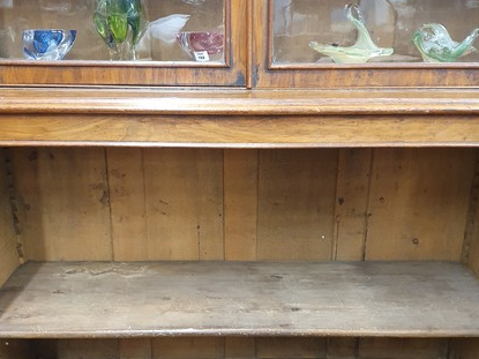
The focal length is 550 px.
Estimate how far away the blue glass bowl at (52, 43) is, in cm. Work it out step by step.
Endpoints: (22, 39), (75, 39)
Physical size ≈ 9.9 cm
Size in the image = 75 − 22 = 53 px
Distance = focal length × physical size / size in the image = 550 × 9.9 / 53 = 102.7 cm
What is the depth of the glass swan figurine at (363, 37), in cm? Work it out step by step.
Endpoints: (346, 6), (392, 54)
Physical size ≈ 12.4 cm
Size in the image = √((392 − 346)² + (54 − 6)²) = 66 px
Distance = focal length × physical size / size in the image = 550 × 12.4 / 66 = 103.3 cm
